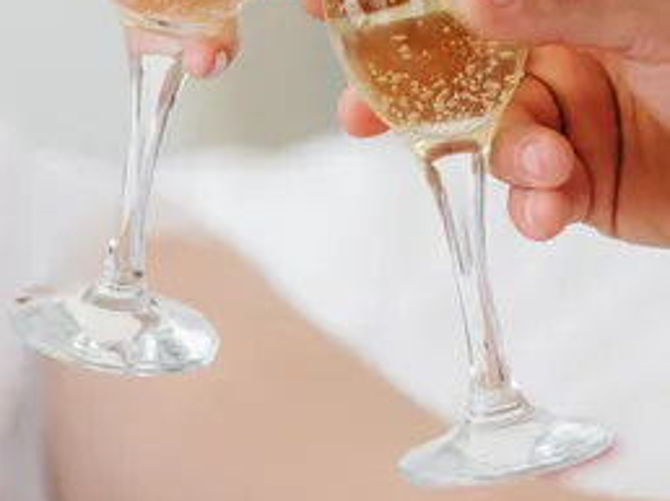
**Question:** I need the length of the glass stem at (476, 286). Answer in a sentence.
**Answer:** It comes to about 78 millimeters.

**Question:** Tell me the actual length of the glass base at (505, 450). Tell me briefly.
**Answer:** Estimated 61 millimeters.

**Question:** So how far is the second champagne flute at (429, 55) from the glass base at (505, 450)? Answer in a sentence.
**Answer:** It comes to 118 millimeters.

